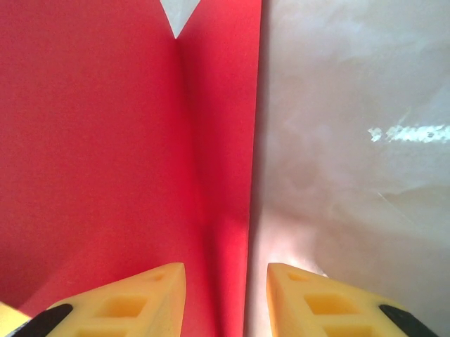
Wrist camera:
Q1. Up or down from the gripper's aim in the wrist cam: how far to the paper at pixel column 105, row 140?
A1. Up 0.042 m

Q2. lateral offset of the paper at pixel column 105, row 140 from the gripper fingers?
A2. Left 0.040 m

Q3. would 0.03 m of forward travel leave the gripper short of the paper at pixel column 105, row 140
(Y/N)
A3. N

